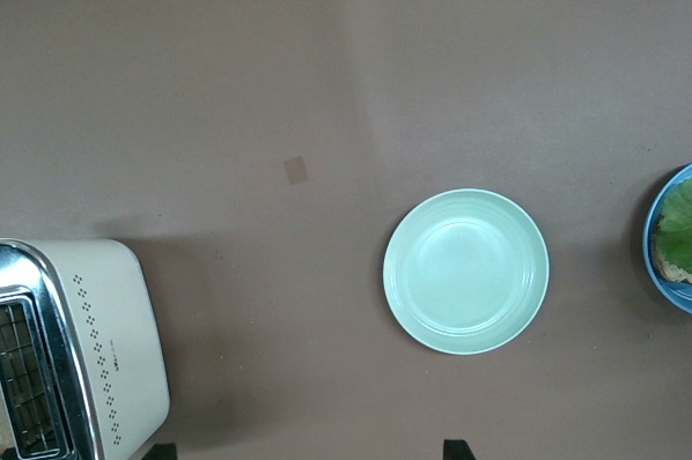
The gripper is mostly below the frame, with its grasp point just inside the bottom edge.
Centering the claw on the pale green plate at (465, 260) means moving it 6.3 inches right and 2.1 inches up.
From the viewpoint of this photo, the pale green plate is 21.6 inches away.
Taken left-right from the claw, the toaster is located 8.9 inches left.
